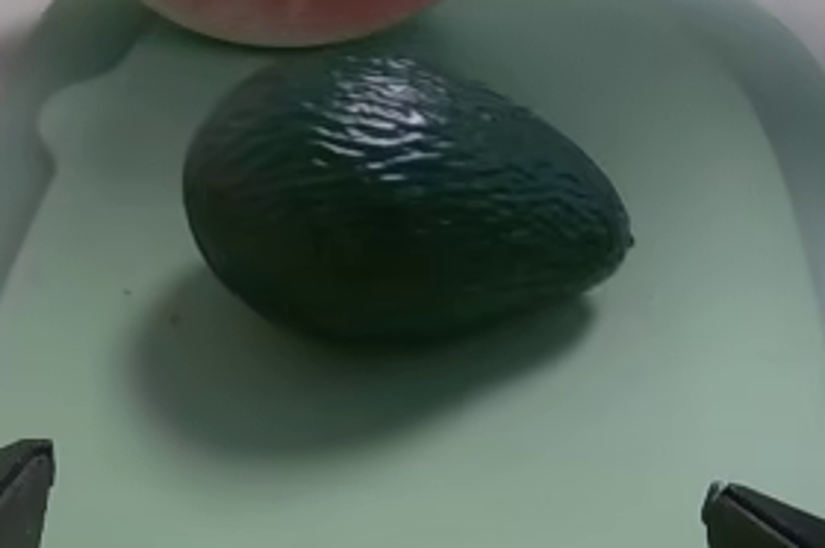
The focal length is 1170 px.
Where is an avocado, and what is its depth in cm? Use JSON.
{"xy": [372, 195], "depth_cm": 21.8}
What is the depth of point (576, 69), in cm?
31.9
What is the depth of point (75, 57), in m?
0.31
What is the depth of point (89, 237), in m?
0.27
